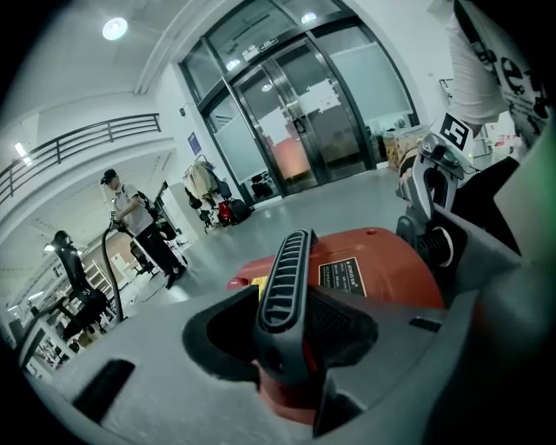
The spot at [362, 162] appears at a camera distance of 1.80 m.
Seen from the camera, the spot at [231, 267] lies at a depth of 1.14 m.
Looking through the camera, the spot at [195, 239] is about 3.47 m away.
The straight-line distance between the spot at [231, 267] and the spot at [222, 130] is 2.79 m.
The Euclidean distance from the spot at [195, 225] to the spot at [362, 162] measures 4.06 m.
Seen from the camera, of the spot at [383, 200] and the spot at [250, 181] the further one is the spot at [250, 181].
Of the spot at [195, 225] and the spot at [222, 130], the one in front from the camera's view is the spot at [222, 130].
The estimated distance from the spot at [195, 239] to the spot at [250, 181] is 2.41 m.
